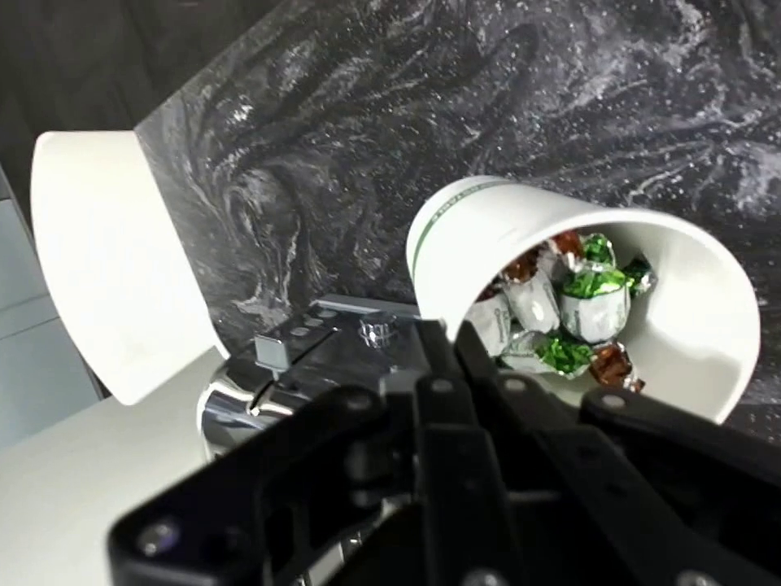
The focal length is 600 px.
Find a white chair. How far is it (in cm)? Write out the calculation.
Location: (113, 260)
Opposite edges: (58, 132), (163, 382)
Apparent size = √((163 - 58)² + (382 - 132)²) = 271 px
Actual size ≈ 42.4 cm
Distance = focal length × actual size / apparent size = 600 × 42.4 / 271 = 93.9 cm
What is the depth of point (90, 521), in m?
1.204
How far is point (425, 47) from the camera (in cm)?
40.8
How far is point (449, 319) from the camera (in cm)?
16.2
